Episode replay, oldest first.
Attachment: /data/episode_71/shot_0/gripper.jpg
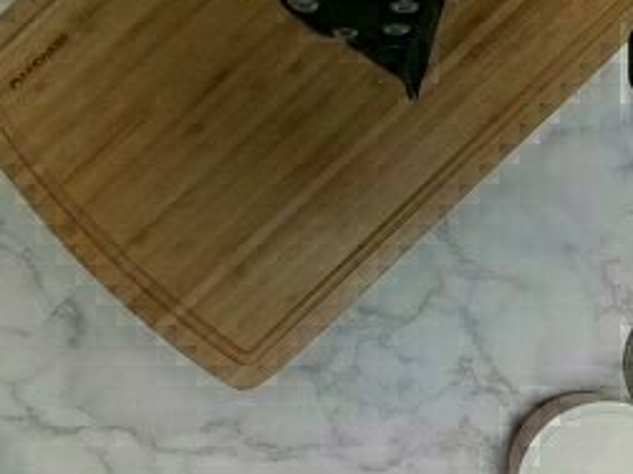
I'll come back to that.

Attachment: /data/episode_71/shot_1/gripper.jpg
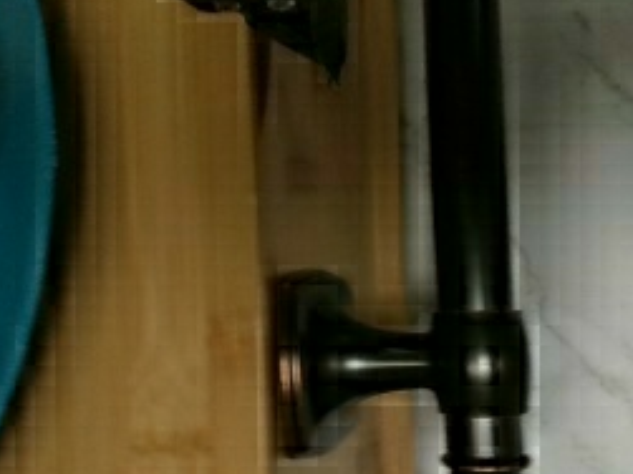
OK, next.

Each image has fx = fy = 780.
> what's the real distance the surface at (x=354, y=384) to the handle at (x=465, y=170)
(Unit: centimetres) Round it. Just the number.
7
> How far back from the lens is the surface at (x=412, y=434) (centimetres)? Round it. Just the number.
30
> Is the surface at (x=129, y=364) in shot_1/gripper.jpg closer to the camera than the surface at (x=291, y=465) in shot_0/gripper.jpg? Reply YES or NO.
YES
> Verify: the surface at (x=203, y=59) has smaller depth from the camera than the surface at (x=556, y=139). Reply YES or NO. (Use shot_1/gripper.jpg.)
YES
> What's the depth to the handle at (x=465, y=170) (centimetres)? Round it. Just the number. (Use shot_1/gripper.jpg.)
21
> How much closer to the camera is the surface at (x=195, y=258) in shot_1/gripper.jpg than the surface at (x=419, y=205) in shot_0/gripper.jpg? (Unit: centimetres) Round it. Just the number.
33
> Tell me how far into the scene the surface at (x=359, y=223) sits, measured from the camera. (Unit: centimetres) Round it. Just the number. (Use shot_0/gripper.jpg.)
52
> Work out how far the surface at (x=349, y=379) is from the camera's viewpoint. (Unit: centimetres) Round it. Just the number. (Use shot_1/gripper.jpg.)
21
